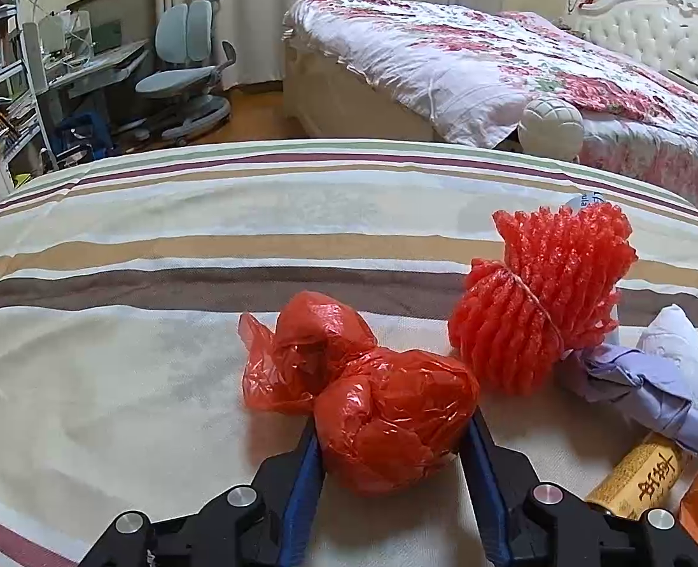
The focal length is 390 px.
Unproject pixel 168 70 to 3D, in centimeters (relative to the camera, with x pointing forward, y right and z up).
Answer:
(181.5, -104.7, 122.4)

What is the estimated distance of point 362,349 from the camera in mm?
113

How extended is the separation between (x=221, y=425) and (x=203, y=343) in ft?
0.135

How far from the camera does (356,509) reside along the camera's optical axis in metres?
0.109

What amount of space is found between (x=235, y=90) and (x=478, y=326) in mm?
2810

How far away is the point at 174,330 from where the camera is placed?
0.164 meters

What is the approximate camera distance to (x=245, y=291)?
0.594 feet

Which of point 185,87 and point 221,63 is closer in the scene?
point 185,87

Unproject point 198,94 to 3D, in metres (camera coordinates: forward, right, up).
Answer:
(2.096, -0.950, 1.182)

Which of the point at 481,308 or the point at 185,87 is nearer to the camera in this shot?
the point at 481,308

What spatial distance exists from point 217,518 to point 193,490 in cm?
5.8

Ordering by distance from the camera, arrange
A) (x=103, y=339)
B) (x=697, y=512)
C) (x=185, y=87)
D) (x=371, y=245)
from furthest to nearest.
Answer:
(x=185, y=87) → (x=371, y=245) → (x=103, y=339) → (x=697, y=512)

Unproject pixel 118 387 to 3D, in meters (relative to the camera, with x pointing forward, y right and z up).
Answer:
(0.141, -0.100, -0.041)

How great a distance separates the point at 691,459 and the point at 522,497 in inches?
3.67

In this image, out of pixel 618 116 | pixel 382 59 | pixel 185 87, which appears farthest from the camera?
pixel 185 87

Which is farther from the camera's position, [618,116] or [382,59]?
[382,59]

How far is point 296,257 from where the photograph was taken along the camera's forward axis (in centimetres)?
19.8

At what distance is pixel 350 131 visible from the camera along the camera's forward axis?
1155 millimetres

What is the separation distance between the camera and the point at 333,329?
114mm

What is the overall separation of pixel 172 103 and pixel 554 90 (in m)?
2.334

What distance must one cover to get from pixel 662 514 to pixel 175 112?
2.553 metres

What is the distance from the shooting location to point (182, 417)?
133mm

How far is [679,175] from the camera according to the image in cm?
63.4
